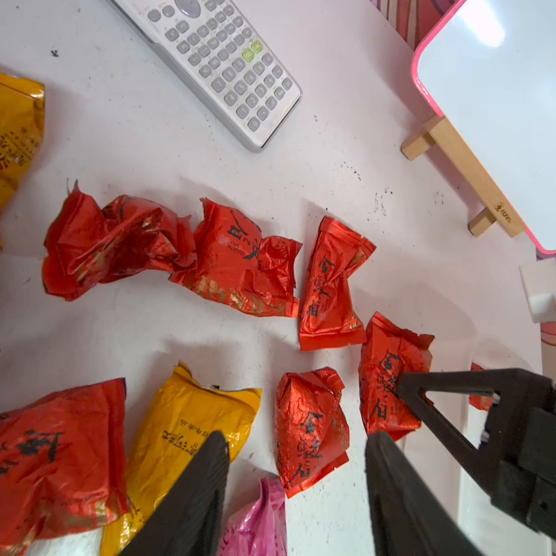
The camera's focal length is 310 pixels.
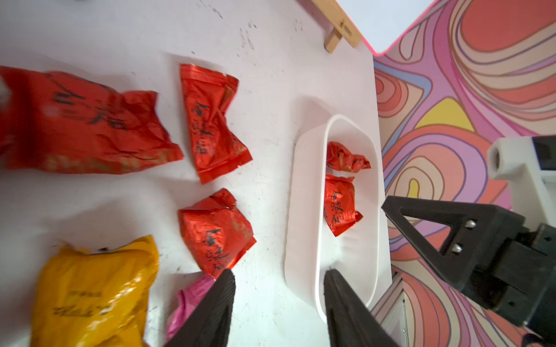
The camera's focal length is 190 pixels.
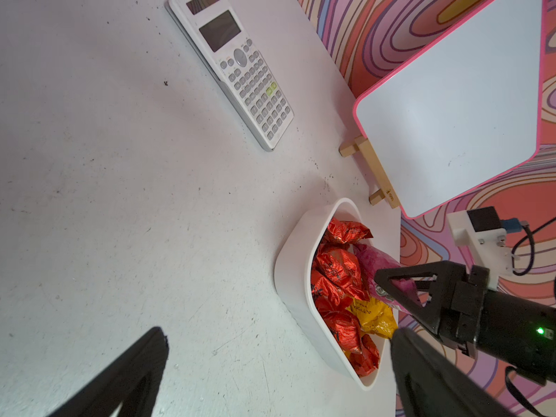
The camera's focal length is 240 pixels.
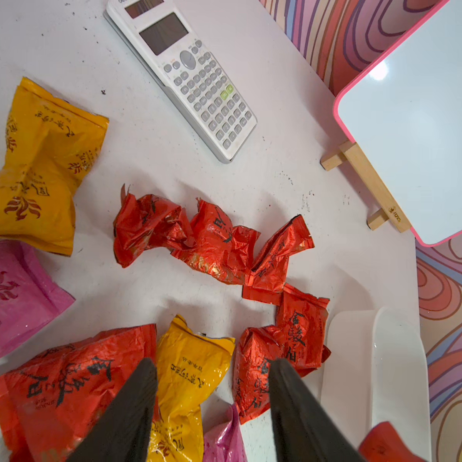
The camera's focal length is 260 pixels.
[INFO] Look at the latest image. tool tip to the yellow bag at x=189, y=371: 4 inches
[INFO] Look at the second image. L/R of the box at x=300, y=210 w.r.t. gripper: Right
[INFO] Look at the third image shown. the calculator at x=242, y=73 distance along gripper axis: 10 inches
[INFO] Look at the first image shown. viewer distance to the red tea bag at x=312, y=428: 8 inches
